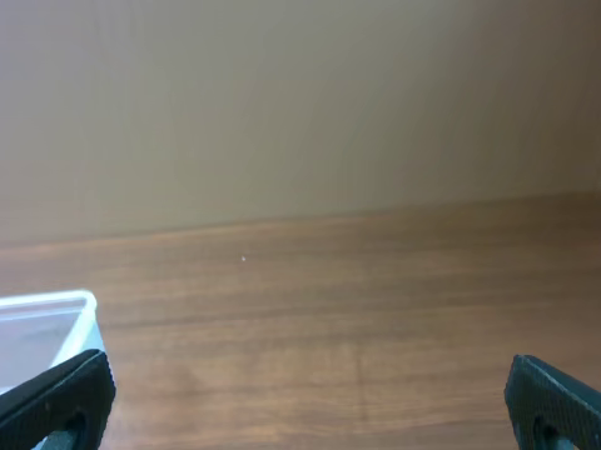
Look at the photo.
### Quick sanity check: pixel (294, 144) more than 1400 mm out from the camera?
No.

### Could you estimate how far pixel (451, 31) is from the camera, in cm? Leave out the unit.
56

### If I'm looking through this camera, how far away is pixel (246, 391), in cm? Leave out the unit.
37

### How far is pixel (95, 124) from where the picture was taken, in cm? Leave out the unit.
59

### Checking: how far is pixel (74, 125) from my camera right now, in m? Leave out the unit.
0.59

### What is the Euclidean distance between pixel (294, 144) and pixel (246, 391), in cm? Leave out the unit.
37

